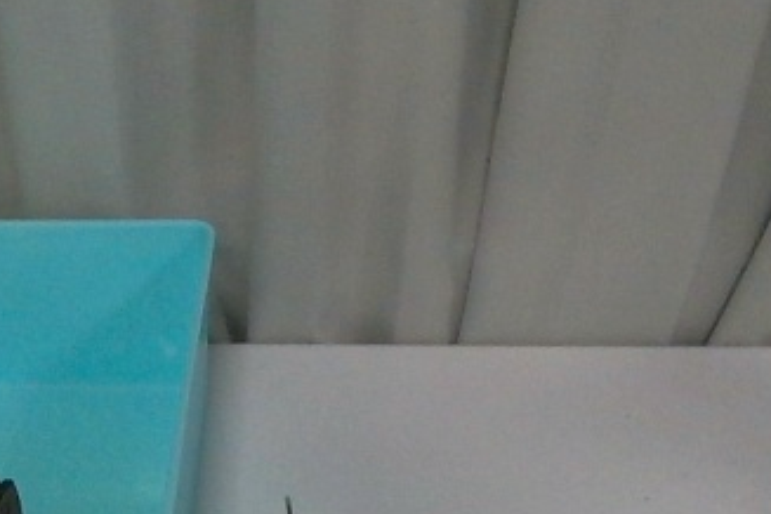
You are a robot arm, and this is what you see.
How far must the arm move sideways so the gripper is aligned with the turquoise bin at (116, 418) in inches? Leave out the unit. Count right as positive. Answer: -4.2
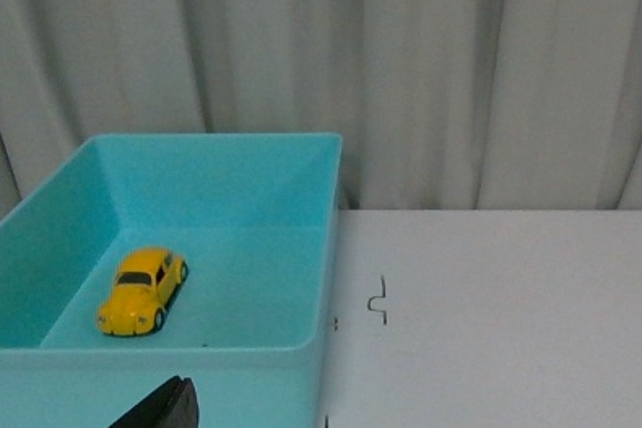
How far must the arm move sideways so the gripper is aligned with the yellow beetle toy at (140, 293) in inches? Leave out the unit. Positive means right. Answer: -7.9
